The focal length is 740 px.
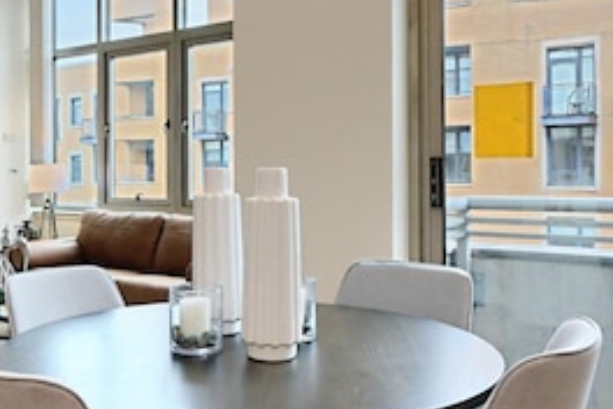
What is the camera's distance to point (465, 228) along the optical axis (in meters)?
3.32

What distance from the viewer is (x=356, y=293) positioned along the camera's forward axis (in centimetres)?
256

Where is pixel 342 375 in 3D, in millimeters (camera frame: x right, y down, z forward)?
(72, 362, 1601)

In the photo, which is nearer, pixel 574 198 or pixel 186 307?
pixel 186 307

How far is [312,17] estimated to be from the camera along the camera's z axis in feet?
11.2

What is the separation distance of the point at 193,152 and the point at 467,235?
279 centimetres

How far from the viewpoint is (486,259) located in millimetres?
3302

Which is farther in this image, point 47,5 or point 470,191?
point 47,5

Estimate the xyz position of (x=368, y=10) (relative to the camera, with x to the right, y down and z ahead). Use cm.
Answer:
(26, -86, 327)

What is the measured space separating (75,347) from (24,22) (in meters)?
5.39

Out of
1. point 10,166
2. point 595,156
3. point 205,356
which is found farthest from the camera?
point 10,166

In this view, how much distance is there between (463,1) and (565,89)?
0.59m

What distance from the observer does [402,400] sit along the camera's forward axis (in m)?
1.43

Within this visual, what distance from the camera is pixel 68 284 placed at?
2435mm

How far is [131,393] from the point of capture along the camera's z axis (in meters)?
1.45

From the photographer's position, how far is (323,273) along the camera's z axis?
3.43 meters

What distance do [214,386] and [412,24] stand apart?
224 cm

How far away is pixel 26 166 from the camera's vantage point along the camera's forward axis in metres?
6.46

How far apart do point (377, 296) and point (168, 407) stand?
1.25 meters

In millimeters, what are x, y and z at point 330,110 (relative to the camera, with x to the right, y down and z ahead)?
(102, -432, 3388)

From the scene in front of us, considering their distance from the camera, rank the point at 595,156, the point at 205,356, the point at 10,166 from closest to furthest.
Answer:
the point at 205,356, the point at 595,156, the point at 10,166

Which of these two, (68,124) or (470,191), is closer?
(470,191)

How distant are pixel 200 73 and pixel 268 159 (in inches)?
84.0
